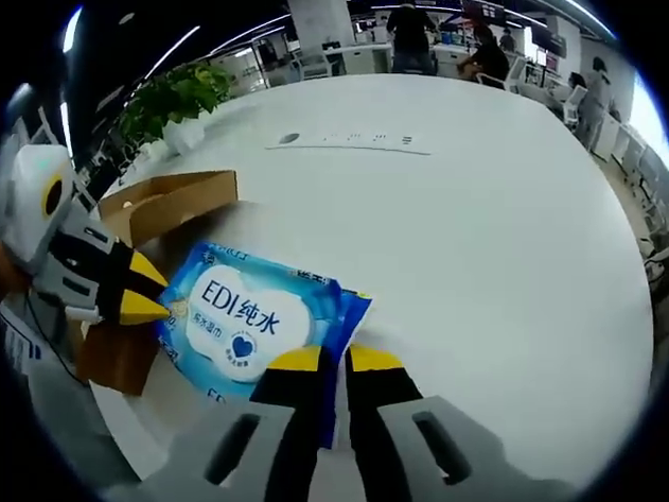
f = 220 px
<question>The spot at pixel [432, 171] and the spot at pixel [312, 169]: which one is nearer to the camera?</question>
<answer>The spot at pixel [432, 171]</answer>
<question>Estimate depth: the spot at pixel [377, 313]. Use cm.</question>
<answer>16.4 cm</answer>
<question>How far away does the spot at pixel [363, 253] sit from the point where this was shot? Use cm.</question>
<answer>19.9 cm</answer>
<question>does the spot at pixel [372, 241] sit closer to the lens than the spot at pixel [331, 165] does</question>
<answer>Yes</answer>
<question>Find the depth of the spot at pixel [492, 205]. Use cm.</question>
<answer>19.8 cm</answer>
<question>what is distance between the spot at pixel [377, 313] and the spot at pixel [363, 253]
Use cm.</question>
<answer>5.8 cm</answer>
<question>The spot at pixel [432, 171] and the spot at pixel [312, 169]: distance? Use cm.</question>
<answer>16.0 cm</answer>
